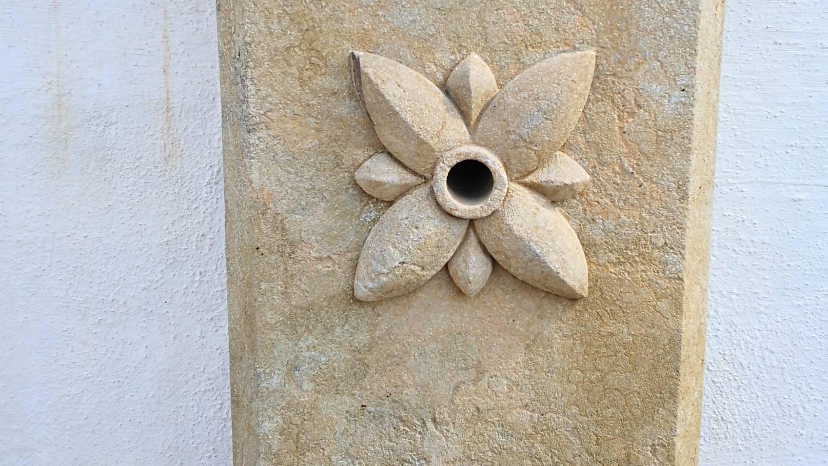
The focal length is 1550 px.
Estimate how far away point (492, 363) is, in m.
0.889
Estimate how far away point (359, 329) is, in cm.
88.7
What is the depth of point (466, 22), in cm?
86.0
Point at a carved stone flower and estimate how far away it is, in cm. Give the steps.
Position in the image: (473, 174)
Endpoints: (406, 293), (546, 58)
Size in the image = sqrt((546 - 406)^2 + (293 - 58)^2) = 274 px
Real size ≈ 15.2 cm
Distance = focal length * real size / size in the image = 1550 * 15.2 / 274 = 86.0 cm
